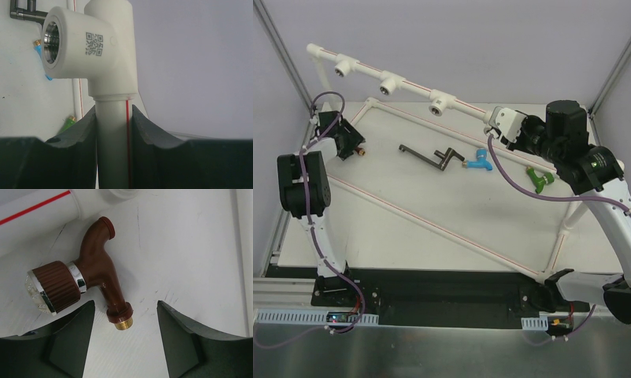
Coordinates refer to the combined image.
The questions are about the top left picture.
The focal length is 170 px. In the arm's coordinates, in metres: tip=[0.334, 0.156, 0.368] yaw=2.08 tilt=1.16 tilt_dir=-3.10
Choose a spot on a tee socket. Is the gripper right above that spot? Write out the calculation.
Tee socket: pixel (50, 37)
Spot straight below the gripper: (11, 104)
Error right in the picture ≈ -0.065 m (as if seen from straight overhead; perspective puts the point's pixel right of the landing spot)
Error up in the picture ≈ 0.043 m
Picture right, in the arm's axes = (cos(yaw), sin(yaw)) = (cos(2.08), sin(2.08)) = (-0.487, 0.873)
Picture up, in the arm's axes = (-sin(yaw), cos(yaw)) = (-0.873, -0.487)
Move = error right * picture right + error up * picture up = -0.065 * (-0.487, 0.873) + 0.043 * (-0.873, -0.487) = (-0.006, -0.078) m
New position = tip + move = (0.334, 0.156) + (-0.006, -0.078) = (0.328, 0.078) m
Length of the move = sqrt((-0.006)^2 + (-0.078)^2) = 0.078 m
Lined up (within 0.02 m)? 0.078 >= 0.02, so no
